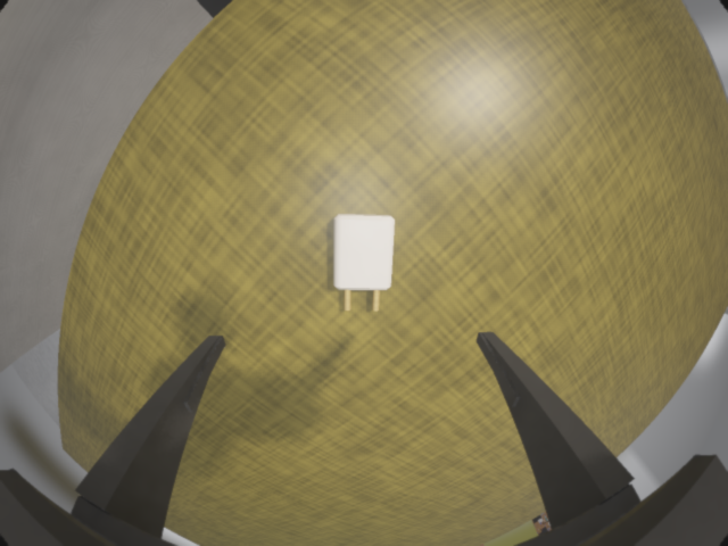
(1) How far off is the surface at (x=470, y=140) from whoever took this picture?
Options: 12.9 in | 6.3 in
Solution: 6.3 in
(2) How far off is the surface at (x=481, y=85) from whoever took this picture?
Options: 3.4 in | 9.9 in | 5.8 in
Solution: 5.8 in
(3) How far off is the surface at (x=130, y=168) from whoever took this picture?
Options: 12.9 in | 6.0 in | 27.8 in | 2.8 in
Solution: 6.0 in
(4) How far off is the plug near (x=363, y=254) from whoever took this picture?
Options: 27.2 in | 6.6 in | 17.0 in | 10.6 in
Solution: 6.6 in
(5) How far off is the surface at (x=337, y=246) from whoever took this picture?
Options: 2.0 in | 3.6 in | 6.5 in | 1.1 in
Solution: 6.5 in
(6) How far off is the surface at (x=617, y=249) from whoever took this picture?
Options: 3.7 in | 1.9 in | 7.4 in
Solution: 7.4 in
